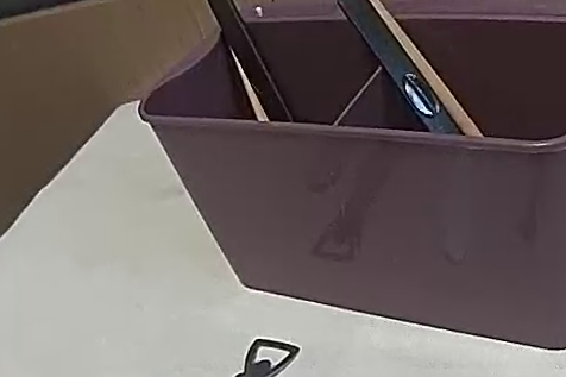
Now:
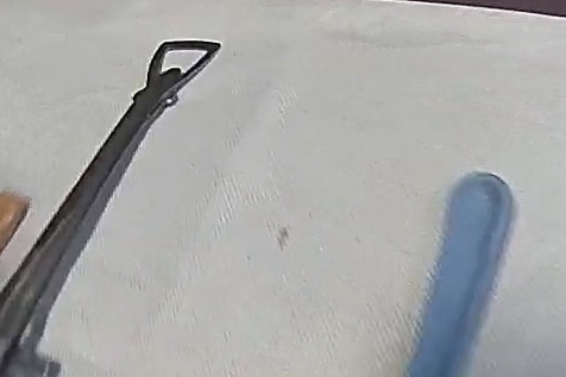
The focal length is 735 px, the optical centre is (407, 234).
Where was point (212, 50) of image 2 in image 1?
[293, 351]
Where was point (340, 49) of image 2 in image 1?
[386, 364]
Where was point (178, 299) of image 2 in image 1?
out of view
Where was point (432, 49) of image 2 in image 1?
[449, 371]
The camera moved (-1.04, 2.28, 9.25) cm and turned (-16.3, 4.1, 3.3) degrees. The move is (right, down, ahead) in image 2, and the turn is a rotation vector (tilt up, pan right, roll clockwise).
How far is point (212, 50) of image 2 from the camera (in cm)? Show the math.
Match in image 1: (293, 351)
Lens distortion: too large to triangulate
Depth ≈ 22.0 cm
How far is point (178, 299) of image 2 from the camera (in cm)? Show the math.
Match in image 1: out of view, so can't triangulate
Depth ≈ 17.4 cm
